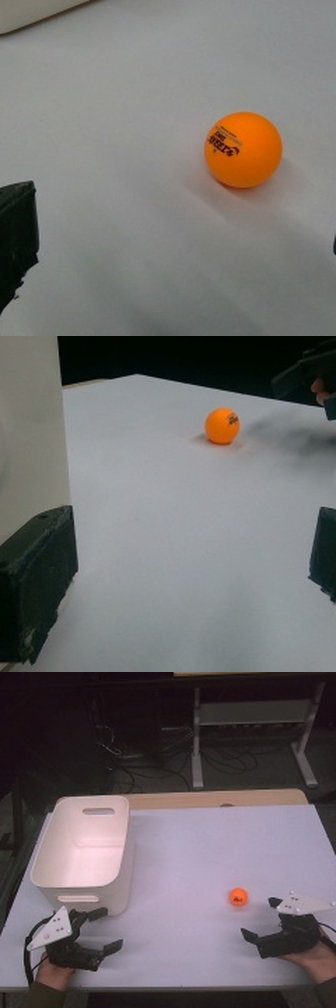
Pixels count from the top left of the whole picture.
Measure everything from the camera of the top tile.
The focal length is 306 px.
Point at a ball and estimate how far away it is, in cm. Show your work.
Position in the image: (243, 149)
Edges: (205, 150), (282, 150)
Apparent size = 282 - 205 = 77 px
True size: about 3.8 cm
Distance = focal length * true size / apparent size = 306 * 3.8 / 77 = 15.1 cm
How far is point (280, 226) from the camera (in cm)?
15.1
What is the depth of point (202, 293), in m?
0.132
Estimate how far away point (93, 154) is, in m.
0.190
